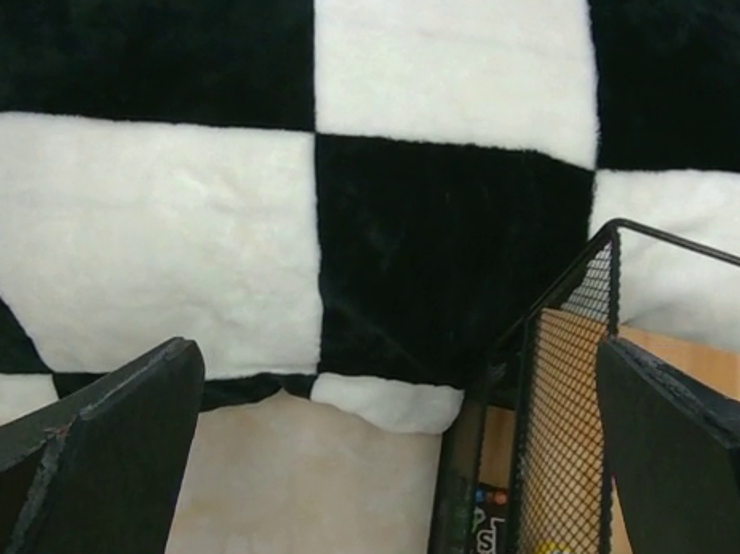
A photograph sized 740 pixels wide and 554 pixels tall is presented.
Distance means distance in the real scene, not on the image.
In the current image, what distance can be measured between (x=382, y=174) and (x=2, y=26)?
7.20 inches

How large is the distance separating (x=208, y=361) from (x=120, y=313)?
57 millimetres

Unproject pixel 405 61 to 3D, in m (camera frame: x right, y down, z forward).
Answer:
(0.018, -0.106, 0.336)

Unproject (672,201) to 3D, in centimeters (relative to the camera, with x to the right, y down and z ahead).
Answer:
(16.3, -4.1, 36.5)

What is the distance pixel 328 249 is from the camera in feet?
1.094

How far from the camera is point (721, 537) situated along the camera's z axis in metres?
0.091

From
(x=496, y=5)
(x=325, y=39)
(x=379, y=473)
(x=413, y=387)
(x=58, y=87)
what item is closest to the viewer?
(x=58, y=87)

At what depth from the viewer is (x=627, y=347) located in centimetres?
13.6

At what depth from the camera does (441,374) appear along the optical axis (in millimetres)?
396

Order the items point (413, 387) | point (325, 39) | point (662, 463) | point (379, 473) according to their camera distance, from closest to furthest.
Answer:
point (662, 463), point (325, 39), point (413, 387), point (379, 473)

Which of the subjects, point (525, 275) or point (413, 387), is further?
point (413, 387)

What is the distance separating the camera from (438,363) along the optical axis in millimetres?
388

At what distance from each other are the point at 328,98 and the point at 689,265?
0.218 m

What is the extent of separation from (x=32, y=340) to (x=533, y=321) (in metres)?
0.247

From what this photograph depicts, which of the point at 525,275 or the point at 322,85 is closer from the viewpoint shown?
the point at 322,85

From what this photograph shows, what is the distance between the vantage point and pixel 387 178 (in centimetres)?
33.2

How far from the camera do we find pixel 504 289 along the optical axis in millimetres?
359

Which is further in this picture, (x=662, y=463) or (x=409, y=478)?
(x=409, y=478)

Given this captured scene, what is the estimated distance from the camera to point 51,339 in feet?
1.145

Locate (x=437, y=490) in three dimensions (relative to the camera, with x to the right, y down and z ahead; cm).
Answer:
(4.3, 13.7, 44.2)

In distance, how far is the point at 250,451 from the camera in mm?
436

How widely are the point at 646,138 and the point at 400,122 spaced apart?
0.455 ft

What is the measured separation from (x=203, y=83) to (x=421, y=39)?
4.27 inches
